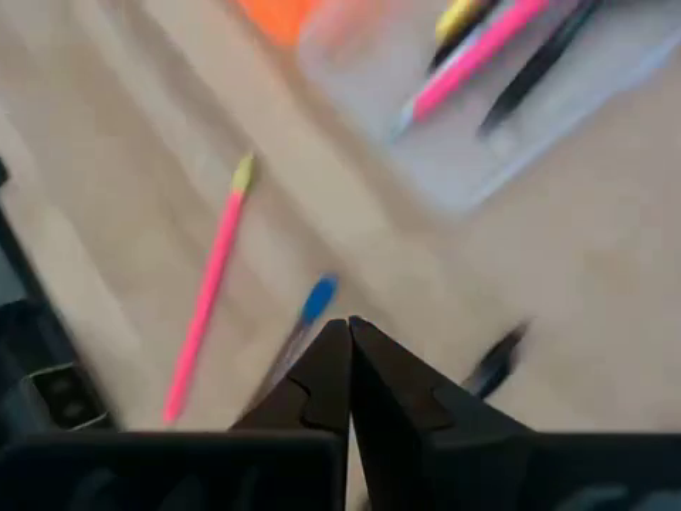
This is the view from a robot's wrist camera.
Estimate, in the real 3D scene, the distance from point (595,83) to point (175,422). Measure in cm. Round it.
31
Give me the depth of point (60,427). Measure in cm. Round it.
26
Estimate the distance that separates point (579,152) and point (395,80). Measure in cm. Round it.
10
